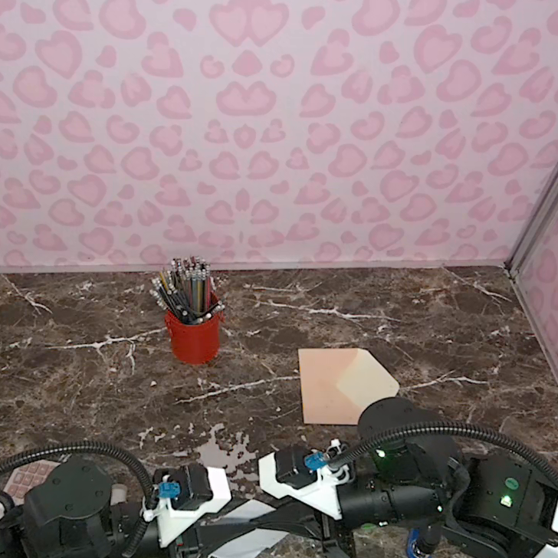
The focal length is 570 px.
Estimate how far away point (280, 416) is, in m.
1.003
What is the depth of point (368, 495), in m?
0.553
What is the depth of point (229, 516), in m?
0.612
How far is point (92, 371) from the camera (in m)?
1.068
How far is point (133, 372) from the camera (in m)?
1.067
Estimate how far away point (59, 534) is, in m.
0.484
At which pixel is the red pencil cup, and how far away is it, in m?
(191, 349), 1.086 m
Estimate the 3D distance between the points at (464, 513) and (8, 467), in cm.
37.9
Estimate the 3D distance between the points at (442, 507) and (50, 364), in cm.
77.1
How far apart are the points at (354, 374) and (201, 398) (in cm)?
28.8
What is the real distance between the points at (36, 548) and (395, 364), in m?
0.765
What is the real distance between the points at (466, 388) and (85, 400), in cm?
68.9
